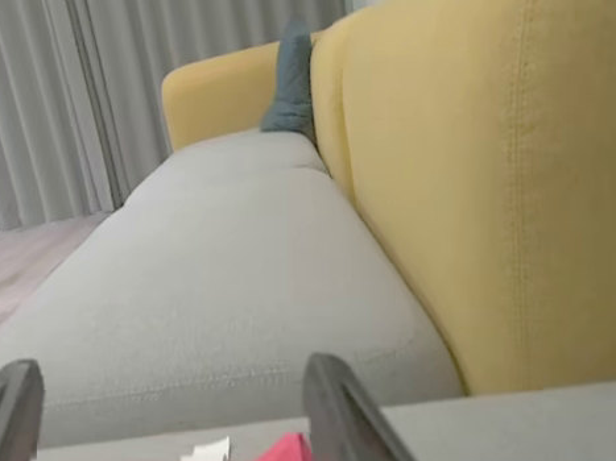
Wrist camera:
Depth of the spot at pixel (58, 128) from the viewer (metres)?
roughly 3.715 metres

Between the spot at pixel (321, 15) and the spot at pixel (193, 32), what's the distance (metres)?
roughly 0.680 metres

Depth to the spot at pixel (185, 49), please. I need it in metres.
roughly 3.681 metres

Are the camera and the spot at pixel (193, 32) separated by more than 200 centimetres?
yes

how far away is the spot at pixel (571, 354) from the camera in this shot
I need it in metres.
roughly 0.552 metres

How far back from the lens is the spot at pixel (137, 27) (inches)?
roughly 143.3 inches

